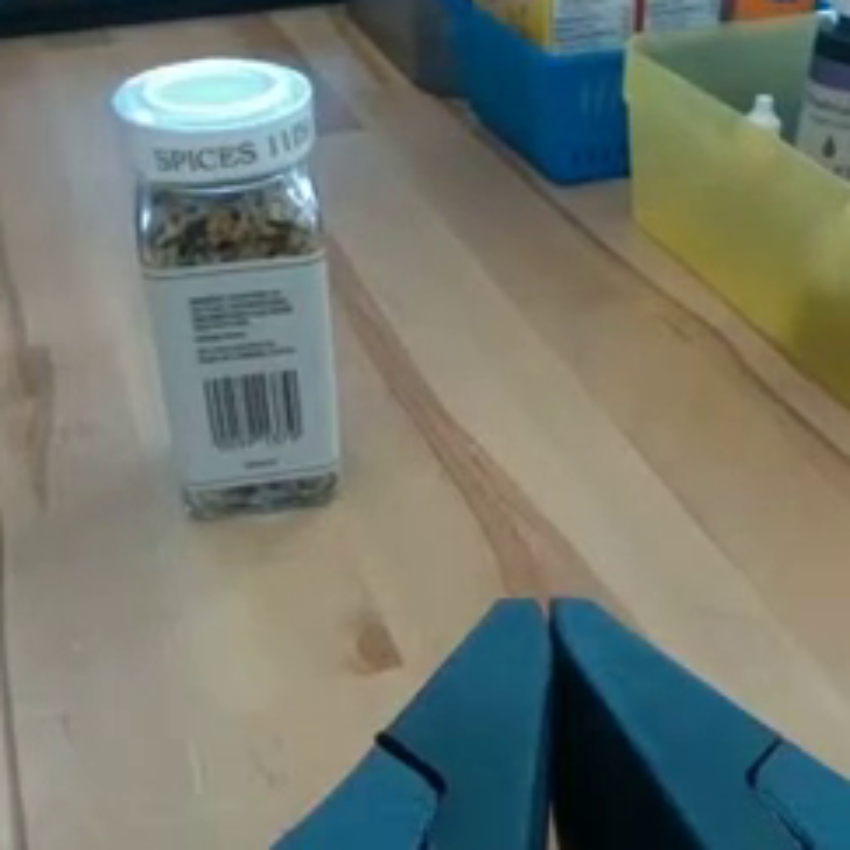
Can you estimate how wide the spice jar actually is (cm)?
4.0
